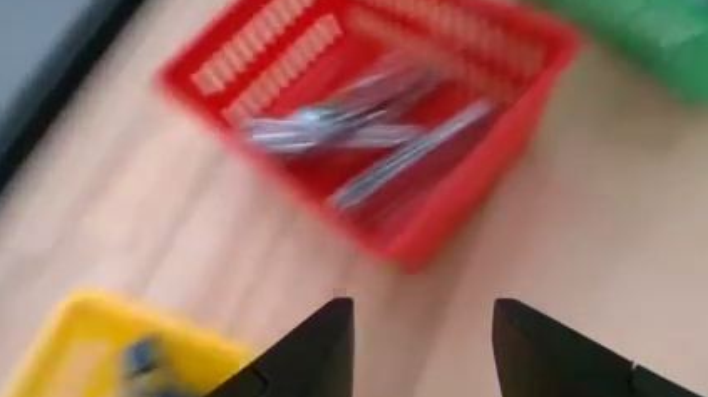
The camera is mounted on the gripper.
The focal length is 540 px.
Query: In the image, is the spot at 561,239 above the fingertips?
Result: yes
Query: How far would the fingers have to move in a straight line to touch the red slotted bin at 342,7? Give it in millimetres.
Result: 225 mm
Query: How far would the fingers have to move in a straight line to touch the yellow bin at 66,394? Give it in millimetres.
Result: 166 mm
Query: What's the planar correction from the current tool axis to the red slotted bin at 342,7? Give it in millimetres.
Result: left 30 mm / up 70 mm
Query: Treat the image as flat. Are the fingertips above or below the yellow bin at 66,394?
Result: above
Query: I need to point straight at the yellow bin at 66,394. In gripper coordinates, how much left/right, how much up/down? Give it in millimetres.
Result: left 129 mm / down 72 mm
